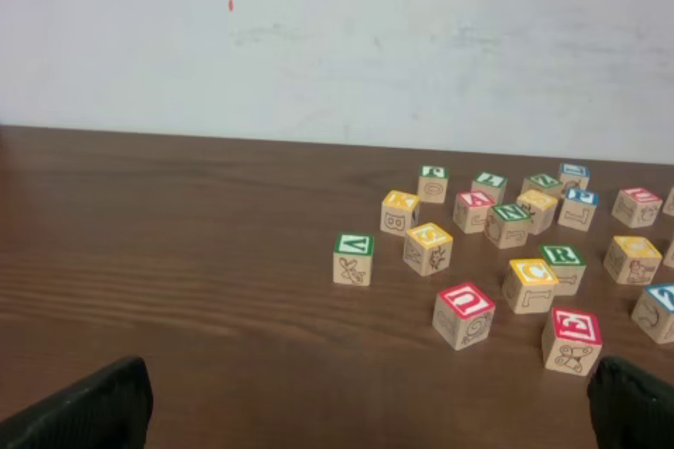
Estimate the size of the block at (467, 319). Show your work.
Physical size ≈ 4.4 cm
Endpoints: (439, 292), (484, 336)
Size in the image = √((484 − 439)² + (336 − 292)²) = 63 px
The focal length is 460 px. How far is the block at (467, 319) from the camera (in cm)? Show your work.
Depth = focal length × physical size / size in the image = 460 × 4.4 / 63 = 32.1 cm
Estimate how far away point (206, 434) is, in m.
0.257
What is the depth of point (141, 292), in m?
0.355
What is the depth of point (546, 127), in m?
0.583
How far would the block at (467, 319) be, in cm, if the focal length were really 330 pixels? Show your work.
Depth = focal length × physical size / size in the image = 330 × 4.4 / 63 = 23.0 cm
